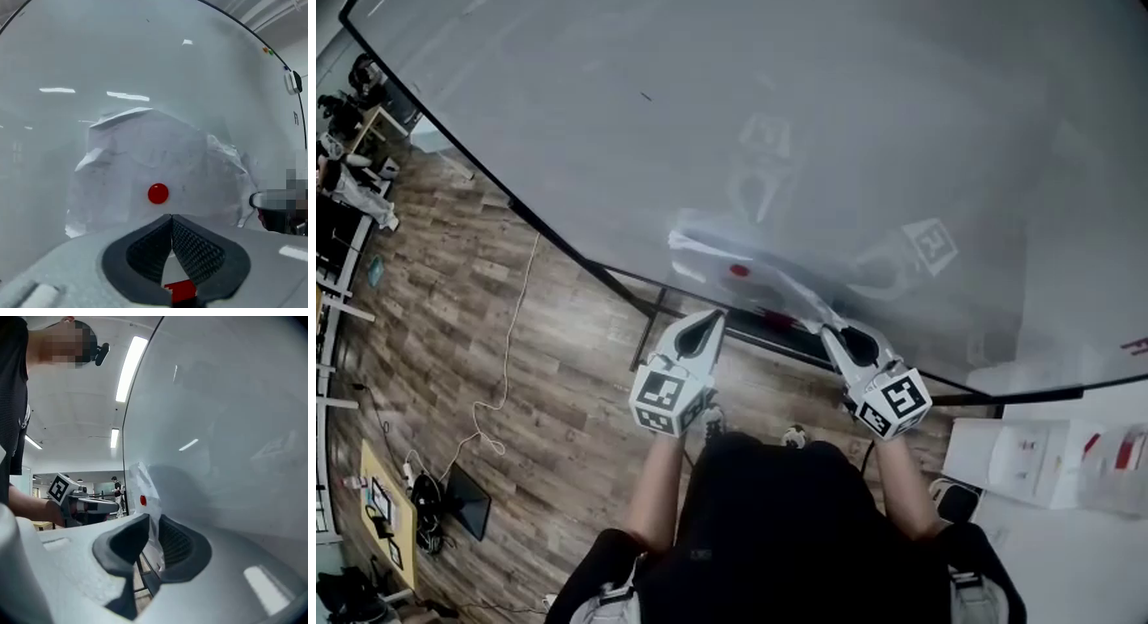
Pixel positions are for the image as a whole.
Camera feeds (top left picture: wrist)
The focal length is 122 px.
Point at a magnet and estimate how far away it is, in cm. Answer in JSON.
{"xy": [157, 192], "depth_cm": 17.7}
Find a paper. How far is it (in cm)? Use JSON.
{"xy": [148, 154], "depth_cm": 17.3}
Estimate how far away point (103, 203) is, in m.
0.151
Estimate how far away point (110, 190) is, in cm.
15.5
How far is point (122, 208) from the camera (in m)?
0.160
